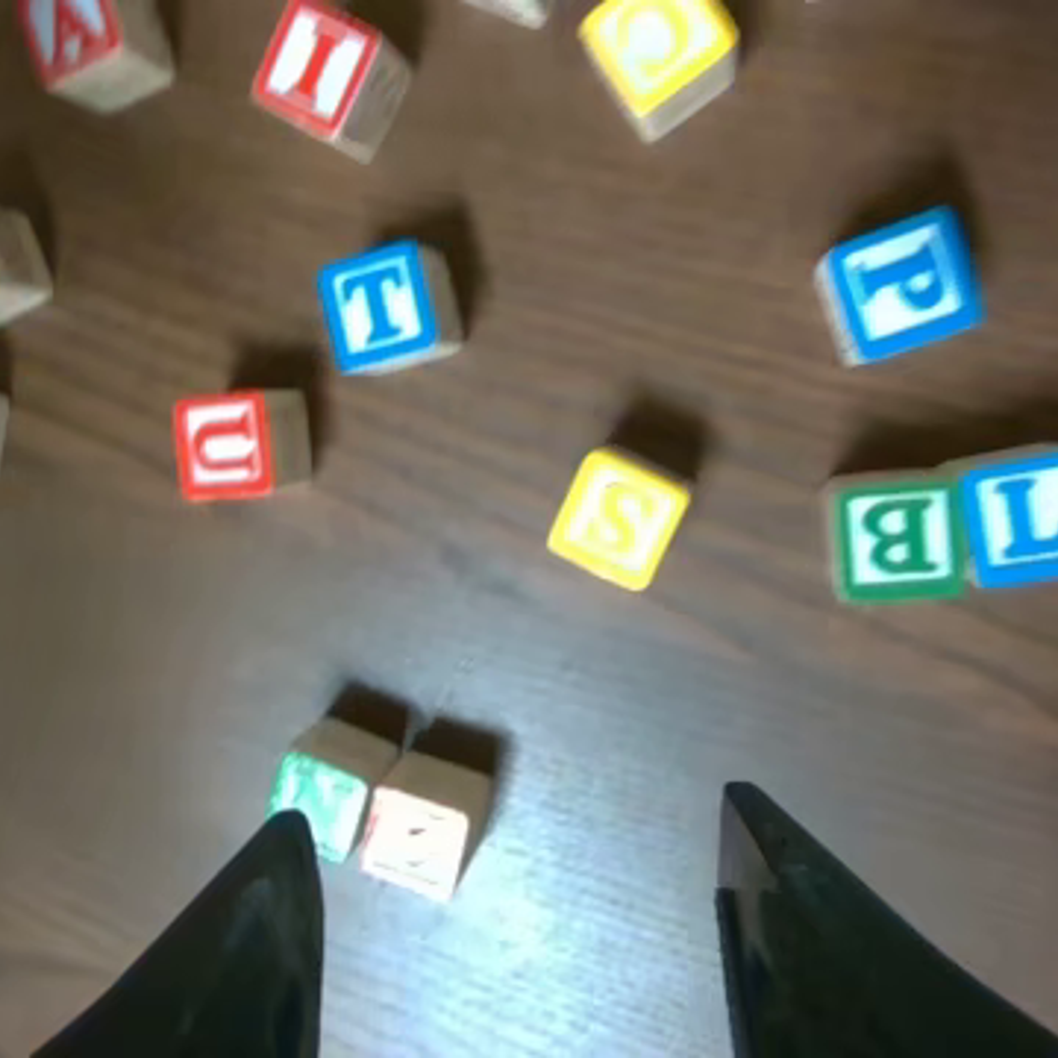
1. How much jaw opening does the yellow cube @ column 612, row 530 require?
Approximately 3.0 cm.
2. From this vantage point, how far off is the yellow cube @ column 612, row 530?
26.0 cm from the camera.
